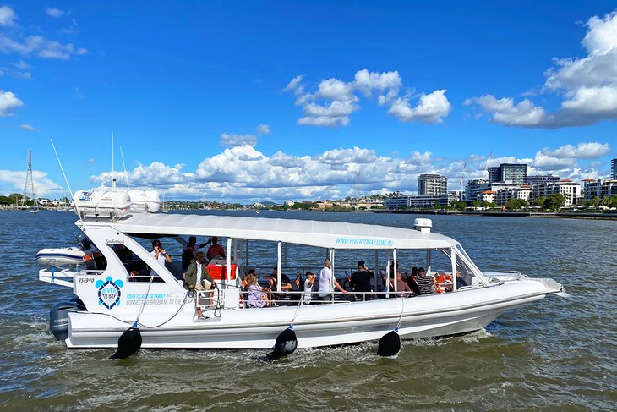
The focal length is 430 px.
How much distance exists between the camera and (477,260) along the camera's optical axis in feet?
77.9

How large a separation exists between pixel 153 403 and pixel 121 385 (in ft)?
2.95

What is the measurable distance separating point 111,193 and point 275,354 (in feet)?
15.0

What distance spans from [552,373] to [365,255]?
1483 centimetres

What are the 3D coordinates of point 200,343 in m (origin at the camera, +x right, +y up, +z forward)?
(-2.14, -2.74, 8.63)

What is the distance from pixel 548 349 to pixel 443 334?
254cm

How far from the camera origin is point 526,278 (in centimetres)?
1050

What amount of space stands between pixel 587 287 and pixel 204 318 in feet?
50.2

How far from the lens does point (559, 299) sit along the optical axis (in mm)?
14562

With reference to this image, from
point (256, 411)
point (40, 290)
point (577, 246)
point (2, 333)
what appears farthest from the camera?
point (577, 246)

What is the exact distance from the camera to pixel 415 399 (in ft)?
24.5

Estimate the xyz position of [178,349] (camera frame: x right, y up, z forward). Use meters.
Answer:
(-2.61, -2.89, 8.73)

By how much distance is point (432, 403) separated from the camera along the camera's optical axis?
24.0 ft

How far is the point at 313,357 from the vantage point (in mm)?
8711

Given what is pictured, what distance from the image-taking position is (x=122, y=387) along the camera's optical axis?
7.56 m

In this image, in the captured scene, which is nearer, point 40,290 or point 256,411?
point 256,411

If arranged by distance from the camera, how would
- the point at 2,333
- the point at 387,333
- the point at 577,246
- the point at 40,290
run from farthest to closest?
the point at 577,246 > the point at 40,290 > the point at 2,333 > the point at 387,333

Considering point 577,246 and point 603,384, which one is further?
point 577,246

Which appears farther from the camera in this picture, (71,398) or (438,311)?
(438,311)

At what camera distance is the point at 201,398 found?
7.29 m

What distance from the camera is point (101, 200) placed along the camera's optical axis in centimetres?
870

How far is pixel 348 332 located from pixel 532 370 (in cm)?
376

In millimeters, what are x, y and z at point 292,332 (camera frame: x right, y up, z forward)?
(-313, -2404, 8227)
